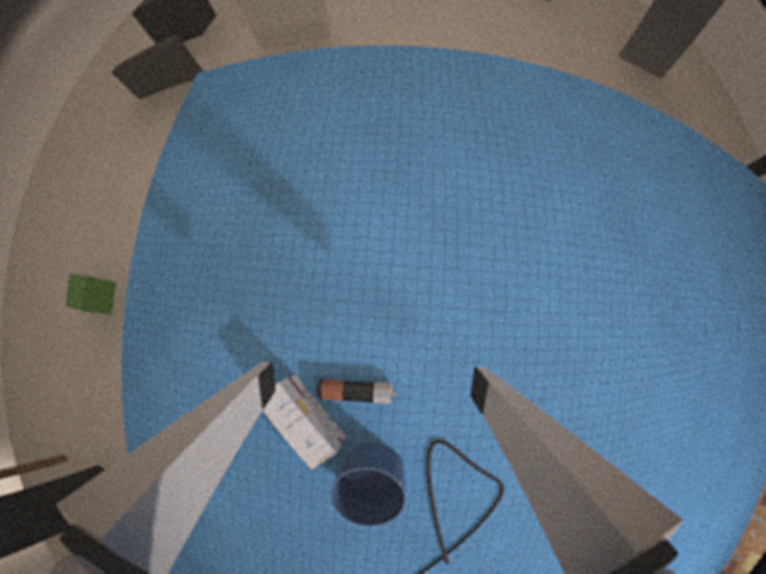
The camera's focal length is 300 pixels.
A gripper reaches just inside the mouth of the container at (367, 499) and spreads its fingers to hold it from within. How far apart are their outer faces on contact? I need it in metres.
0.044m

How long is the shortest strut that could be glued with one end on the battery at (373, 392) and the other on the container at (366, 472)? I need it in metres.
0.033m

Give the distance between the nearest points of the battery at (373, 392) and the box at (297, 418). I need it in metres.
0.005m

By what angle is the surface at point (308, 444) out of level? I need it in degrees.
0 degrees

